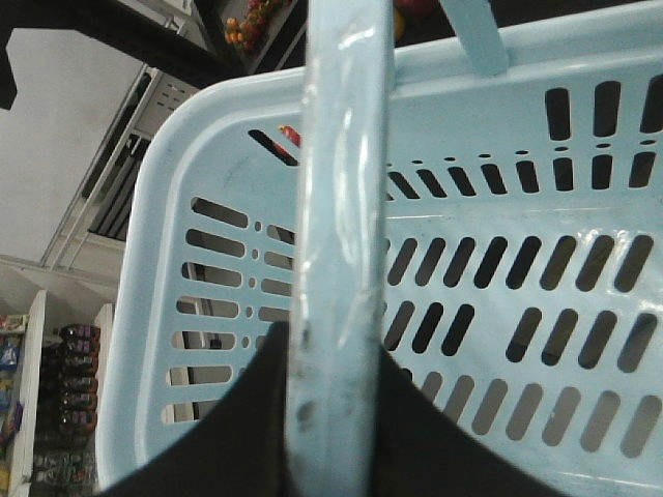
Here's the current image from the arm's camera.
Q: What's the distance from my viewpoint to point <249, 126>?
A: From where the picture was taken, point <249, 126> is about 23 cm away.
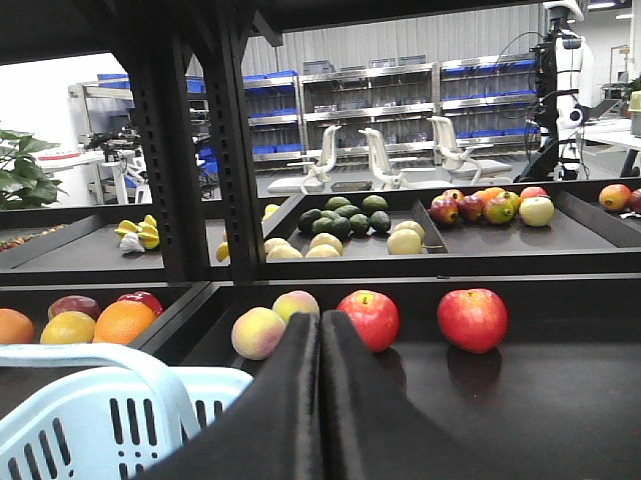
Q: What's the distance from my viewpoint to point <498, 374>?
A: From where the picture was taken, point <498, 374> is about 66 cm away.
